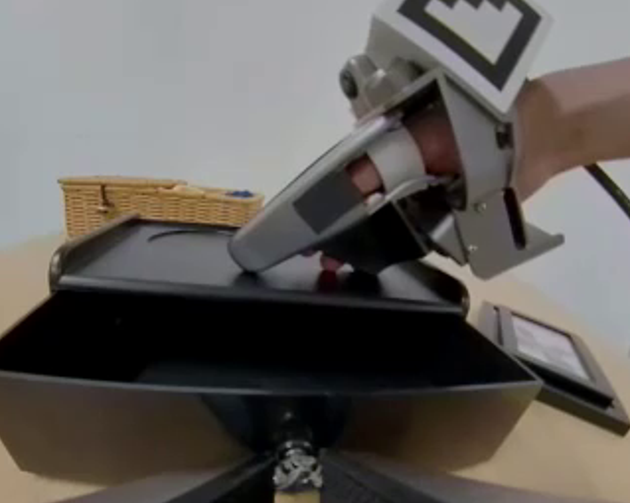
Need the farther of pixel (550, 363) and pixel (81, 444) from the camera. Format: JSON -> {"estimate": "pixel (550, 363)"}
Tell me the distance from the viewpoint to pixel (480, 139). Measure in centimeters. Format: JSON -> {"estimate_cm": 11.3}
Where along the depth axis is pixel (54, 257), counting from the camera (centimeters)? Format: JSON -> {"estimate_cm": 11.9}
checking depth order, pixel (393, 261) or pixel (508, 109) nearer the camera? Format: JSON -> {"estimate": "pixel (508, 109)"}
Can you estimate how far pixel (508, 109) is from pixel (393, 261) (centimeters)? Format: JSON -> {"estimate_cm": 11.7}
